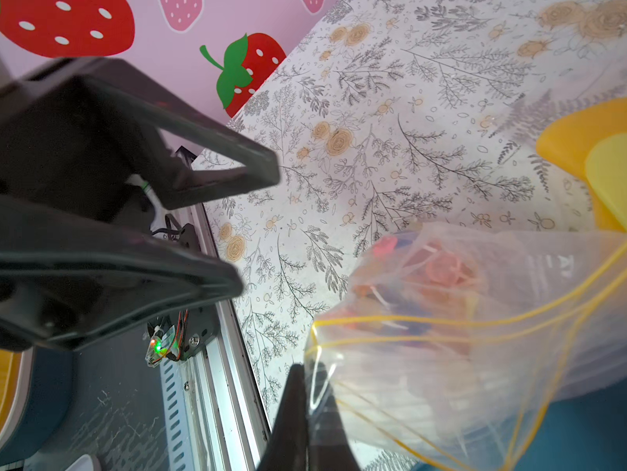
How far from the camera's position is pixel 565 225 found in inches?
8.20

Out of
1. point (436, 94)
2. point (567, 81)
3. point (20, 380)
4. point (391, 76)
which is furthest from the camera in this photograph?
point (20, 380)

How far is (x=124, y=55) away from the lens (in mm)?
429

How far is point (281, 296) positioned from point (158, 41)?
0.456 metres

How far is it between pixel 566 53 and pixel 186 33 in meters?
0.527

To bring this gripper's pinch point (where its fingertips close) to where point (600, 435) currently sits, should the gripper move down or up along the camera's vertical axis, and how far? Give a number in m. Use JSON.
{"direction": "down", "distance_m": 0.062}

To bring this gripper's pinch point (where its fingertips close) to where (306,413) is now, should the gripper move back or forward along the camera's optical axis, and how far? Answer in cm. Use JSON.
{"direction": "back", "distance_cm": 2.1}

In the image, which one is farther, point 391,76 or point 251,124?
point 251,124

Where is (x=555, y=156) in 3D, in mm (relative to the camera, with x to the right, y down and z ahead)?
(175, -54, 195)

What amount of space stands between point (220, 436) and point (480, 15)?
21.07 inches

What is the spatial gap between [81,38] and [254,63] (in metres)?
0.280

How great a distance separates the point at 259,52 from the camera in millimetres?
520

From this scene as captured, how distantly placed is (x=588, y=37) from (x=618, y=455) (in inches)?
11.99

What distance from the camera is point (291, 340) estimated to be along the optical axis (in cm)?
29.1

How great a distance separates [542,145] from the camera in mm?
201

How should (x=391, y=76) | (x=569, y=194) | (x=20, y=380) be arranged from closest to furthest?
(x=569, y=194), (x=391, y=76), (x=20, y=380)

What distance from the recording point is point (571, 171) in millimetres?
189

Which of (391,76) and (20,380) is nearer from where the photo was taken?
(391,76)

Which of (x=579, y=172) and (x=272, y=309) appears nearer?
(x=579, y=172)

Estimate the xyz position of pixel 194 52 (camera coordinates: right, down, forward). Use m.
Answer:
(-0.220, -0.312, 0.471)

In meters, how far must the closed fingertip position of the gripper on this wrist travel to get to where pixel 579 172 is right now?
0.222

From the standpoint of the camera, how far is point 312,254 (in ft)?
1.031

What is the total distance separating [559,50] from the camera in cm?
25.1

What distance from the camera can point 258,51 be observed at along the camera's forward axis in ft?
1.701

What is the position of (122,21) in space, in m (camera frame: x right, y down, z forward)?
(-0.302, -0.315, 0.400)

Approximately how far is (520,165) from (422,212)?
0.088 meters

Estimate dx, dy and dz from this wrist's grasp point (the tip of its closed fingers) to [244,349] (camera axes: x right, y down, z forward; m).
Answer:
(-0.082, 0.080, 0.224)
